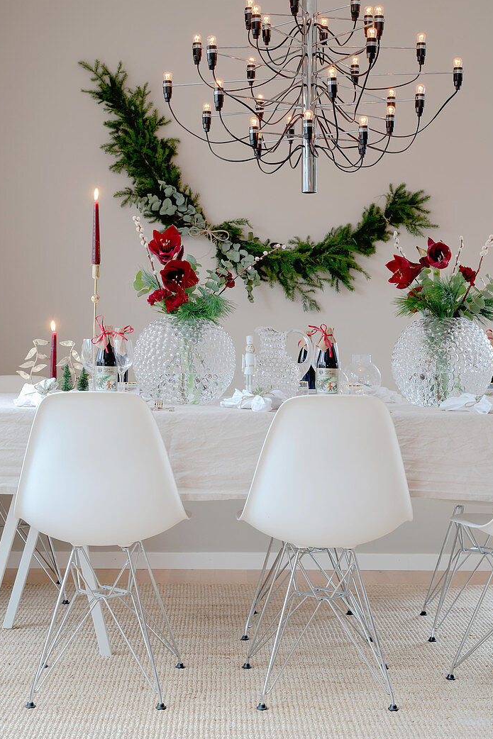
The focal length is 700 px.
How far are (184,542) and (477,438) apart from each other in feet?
5.72

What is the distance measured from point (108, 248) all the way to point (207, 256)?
46 centimetres

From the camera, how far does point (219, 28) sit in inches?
127

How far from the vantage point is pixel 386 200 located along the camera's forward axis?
326 centimetres

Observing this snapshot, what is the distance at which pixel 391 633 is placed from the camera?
91.5 inches

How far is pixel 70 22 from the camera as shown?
320 centimetres

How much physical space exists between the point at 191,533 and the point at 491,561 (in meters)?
1.32

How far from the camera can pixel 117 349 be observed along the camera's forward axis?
6.68ft

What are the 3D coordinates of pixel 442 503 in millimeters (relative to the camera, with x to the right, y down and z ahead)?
(868, 591, 3098)

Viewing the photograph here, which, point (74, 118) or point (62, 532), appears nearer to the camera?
point (62, 532)

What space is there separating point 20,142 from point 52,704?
243 centimetres

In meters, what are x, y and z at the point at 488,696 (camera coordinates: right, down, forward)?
(0.64, 0.87, 1.87)

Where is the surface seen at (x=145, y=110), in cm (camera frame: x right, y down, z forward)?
(-47, -119, 319)

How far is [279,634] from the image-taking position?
6.05 feet

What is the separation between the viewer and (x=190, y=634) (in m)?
2.28

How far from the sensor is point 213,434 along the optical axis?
175 cm

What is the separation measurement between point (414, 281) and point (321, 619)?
120 cm

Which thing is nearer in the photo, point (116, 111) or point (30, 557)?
point (30, 557)

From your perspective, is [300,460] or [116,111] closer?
[300,460]

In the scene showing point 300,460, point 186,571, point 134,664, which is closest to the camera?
point 300,460

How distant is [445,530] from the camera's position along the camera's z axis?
316 cm

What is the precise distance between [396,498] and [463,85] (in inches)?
93.2

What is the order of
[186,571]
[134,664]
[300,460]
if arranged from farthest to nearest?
1. [186,571]
2. [134,664]
3. [300,460]
